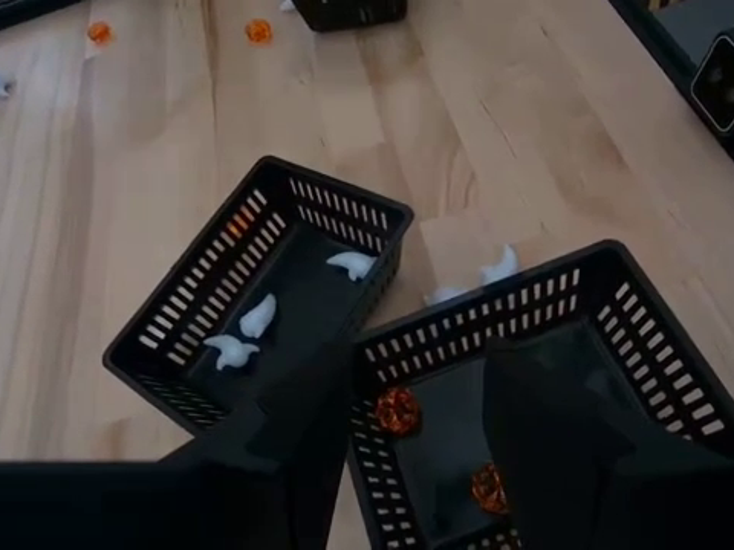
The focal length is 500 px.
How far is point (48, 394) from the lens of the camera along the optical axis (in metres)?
0.325

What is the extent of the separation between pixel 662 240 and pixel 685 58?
147 mm

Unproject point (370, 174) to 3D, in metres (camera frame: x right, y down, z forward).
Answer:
(0.003, -0.071, 0.352)

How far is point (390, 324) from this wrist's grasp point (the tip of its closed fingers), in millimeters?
129

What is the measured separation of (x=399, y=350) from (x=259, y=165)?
0.472ft

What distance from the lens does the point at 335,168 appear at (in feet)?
1.189

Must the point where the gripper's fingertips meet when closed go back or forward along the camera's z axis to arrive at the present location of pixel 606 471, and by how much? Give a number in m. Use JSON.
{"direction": "back", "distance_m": 0.052}

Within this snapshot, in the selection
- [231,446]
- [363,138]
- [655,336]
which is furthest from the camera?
[363,138]

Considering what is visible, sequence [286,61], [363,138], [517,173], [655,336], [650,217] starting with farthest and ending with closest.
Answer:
[286,61] > [363,138] > [517,173] > [650,217] > [655,336]

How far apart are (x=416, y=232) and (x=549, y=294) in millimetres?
101

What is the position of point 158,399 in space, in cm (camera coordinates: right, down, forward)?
(-10.5, 6.3, 24.9)

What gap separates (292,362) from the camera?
11.59 inches

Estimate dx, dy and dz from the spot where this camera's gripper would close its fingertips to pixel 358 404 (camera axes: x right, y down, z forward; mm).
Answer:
(-16, 45, 139)

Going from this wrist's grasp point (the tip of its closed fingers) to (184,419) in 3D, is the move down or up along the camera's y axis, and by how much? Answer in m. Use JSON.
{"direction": "down", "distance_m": 0.051}

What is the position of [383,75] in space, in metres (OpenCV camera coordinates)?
(0.013, -0.160, 0.398)

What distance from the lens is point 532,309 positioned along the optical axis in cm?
25.3

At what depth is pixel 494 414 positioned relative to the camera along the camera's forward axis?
0.309ft

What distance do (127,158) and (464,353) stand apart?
12.94 inches

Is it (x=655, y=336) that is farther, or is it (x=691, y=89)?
(x=691, y=89)

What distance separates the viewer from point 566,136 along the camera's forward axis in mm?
331

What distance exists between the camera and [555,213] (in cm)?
30.5

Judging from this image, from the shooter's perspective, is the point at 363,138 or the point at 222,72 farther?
the point at 222,72

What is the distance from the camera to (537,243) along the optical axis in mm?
299

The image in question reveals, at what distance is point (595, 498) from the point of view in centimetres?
6.0

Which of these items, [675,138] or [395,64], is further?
[395,64]

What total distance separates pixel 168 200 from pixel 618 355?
1.076 feet

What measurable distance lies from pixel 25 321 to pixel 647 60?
485 mm
